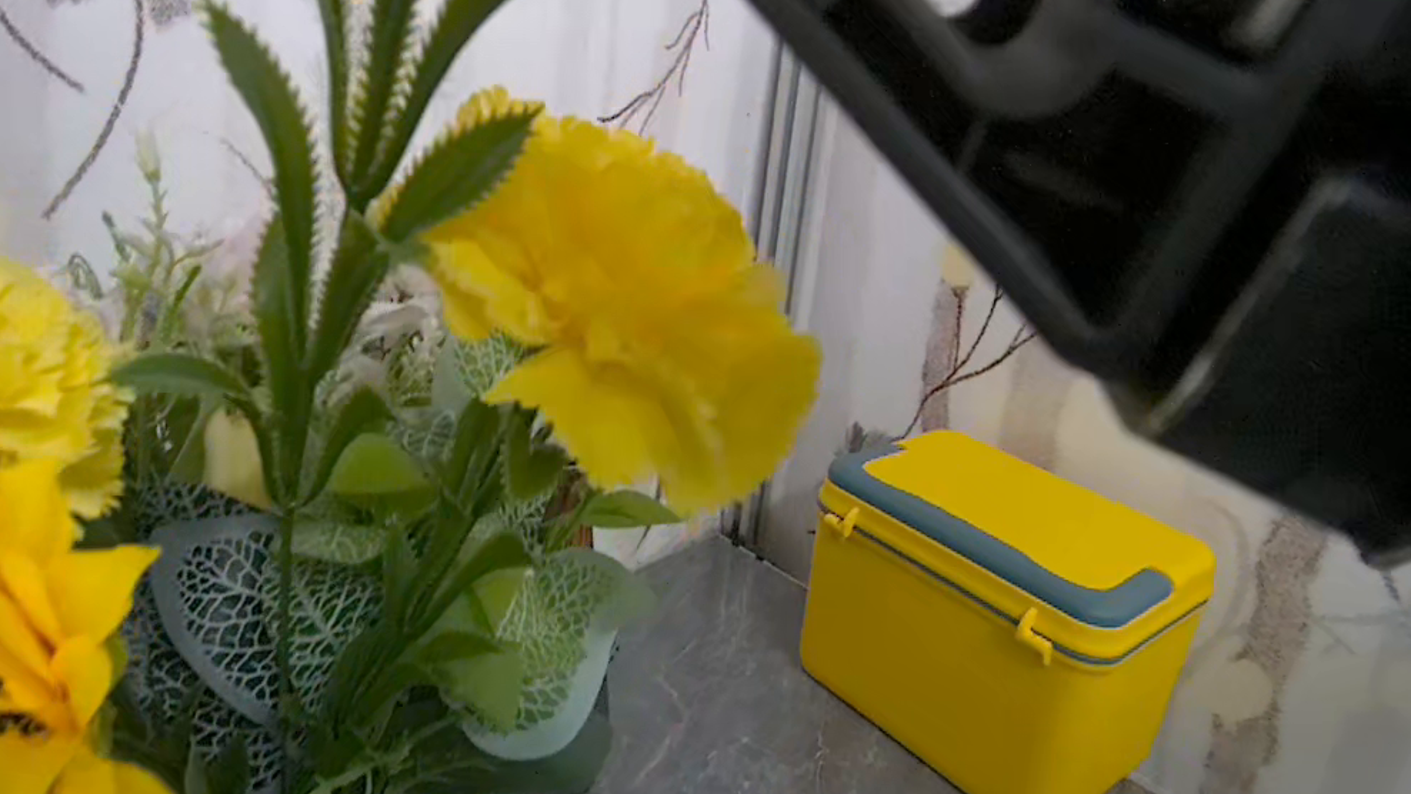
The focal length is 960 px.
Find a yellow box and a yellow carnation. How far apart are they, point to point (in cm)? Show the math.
Yellow box: pixel (1006, 603), depth ≈ 55.1 cm
Yellow carnation: pixel (606, 317), depth ≈ 13.6 cm
Gap in the image plane ≈ 25.5 cm
Depth gap = 55.1 − 13.6 = 41.5 cm
Distance = √(gap in the image plane² + depth gap²) = √(25.5² + 41.5²) = 48.7 cm
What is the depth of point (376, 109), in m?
0.124
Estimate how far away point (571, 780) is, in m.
0.247
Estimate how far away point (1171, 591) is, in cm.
54.9
